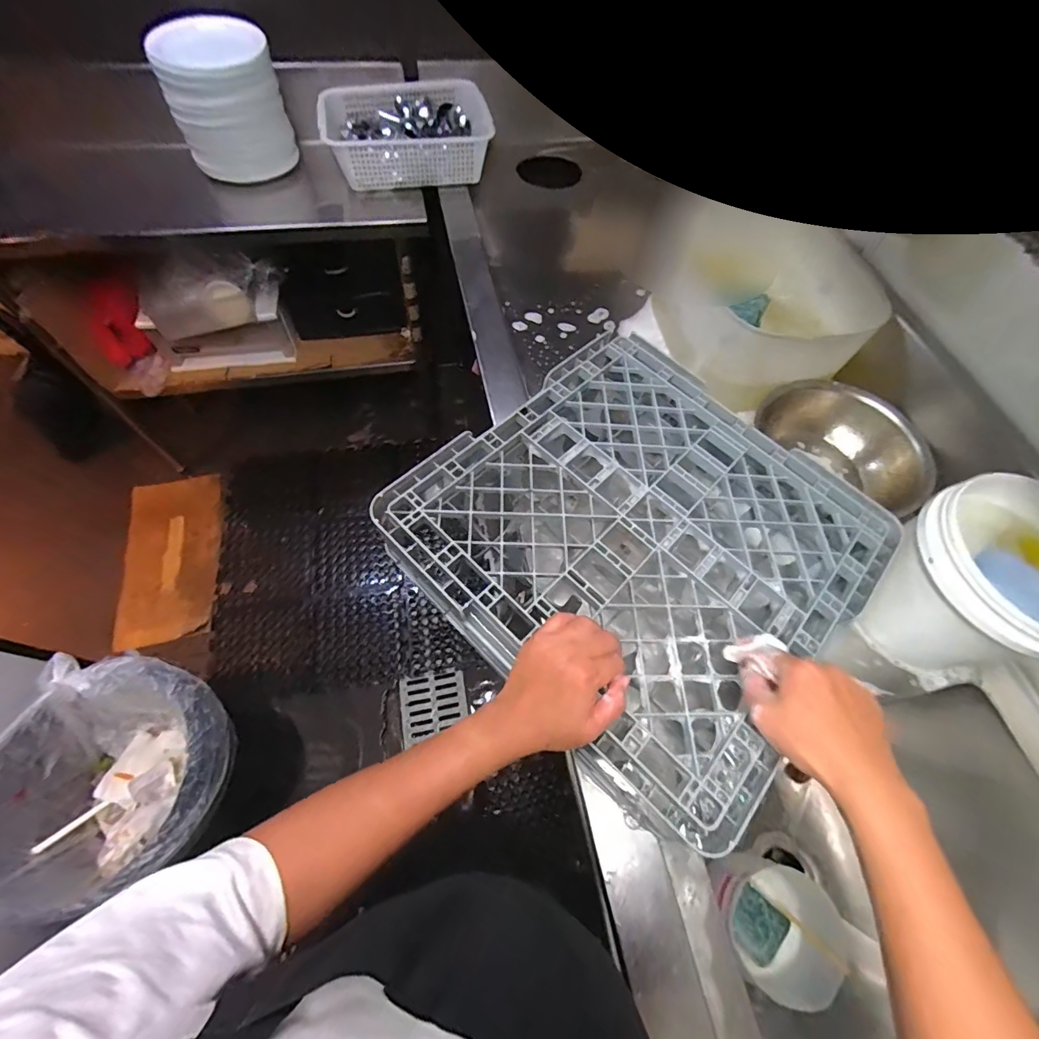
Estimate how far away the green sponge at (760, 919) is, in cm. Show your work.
Edges: (734, 902), (781, 945)
Real span ≈ 9.7 cm
Span in the image = sqrt((781 - 734)^2 + (945 - 902)^2) = 64 px
Focal length ≈ 450 px
Distance = focal length * real span / span in the image = 450 * 9.7 / 64 = 68.2 cm
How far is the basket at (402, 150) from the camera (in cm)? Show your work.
Edges: (321, 140), (495, 129)
Real span ≈ 42.1 cm
Span in the image = sqrt((495 - 321)^2 + (140 - 129)^2) = 174 px
Distance = focal length * real span / span in the image = 450 * 42.1 / 174 = 108.9 cm
